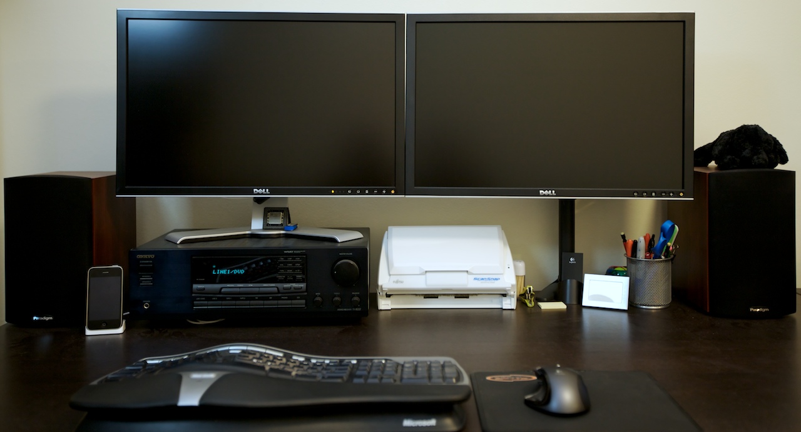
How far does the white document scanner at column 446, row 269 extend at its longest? 0.26 meters
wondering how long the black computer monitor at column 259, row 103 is 0.54 meters
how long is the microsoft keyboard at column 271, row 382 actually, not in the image 0.54 meters
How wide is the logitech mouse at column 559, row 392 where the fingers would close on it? 0.07 meters
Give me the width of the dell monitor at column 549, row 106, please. 0.54 meters
